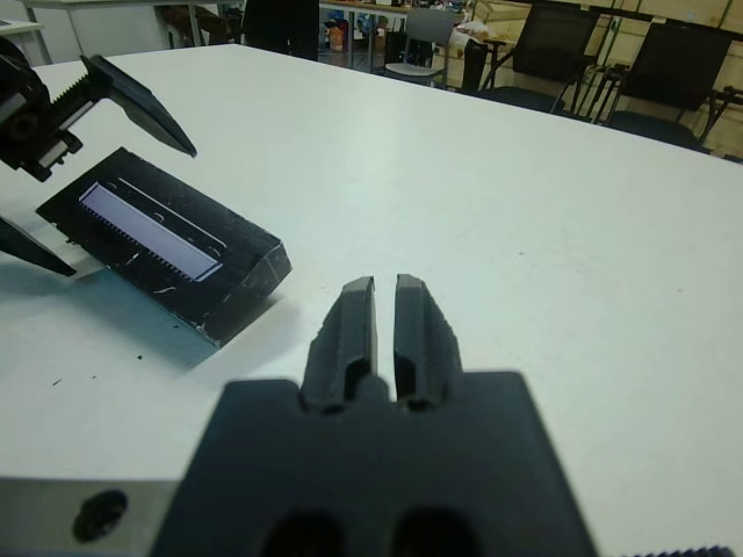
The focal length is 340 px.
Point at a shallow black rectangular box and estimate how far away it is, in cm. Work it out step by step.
Position in the image: (210, 266)
Edges: (132, 283), (198, 192)
Span in pixels = sqrt((198 - 132)^2 + (283 - 192)^2) = 112 px
Actual span: about 5.3 cm
Distance = focal length * actual span / span in pixels = 340 * 5.3 / 112 = 16.1 cm
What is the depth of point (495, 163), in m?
0.36
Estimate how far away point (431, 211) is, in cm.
27.6
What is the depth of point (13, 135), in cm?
17.4
